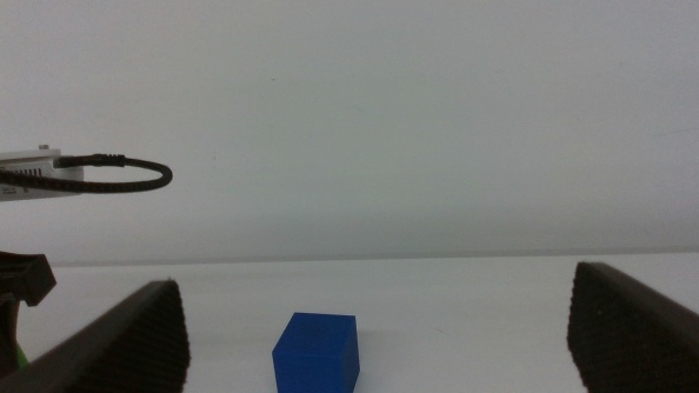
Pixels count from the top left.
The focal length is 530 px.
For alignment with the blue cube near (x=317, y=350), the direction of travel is left.
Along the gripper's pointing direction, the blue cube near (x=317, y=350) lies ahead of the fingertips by 215 mm.
